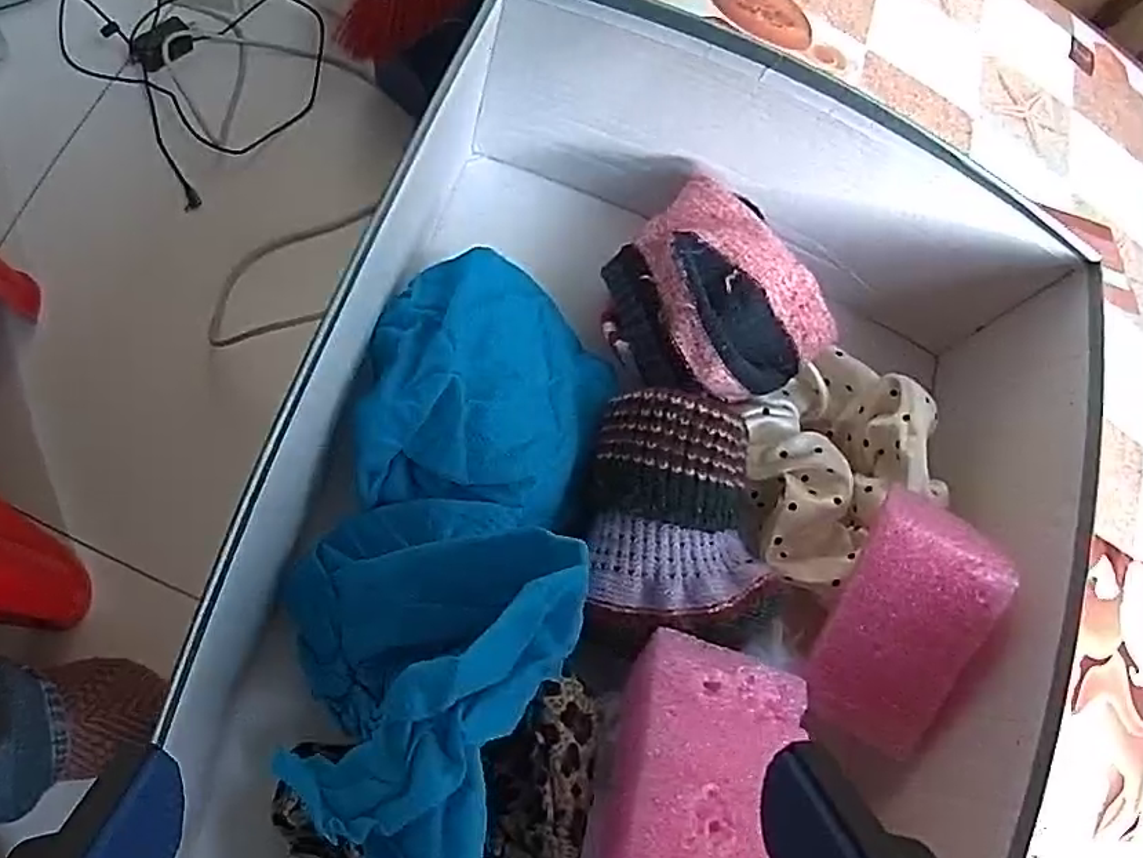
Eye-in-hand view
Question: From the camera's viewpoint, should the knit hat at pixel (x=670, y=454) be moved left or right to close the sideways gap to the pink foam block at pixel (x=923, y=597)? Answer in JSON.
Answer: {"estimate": "right"}

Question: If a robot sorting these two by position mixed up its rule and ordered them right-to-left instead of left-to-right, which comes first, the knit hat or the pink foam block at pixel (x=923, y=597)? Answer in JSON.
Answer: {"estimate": "the pink foam block"}

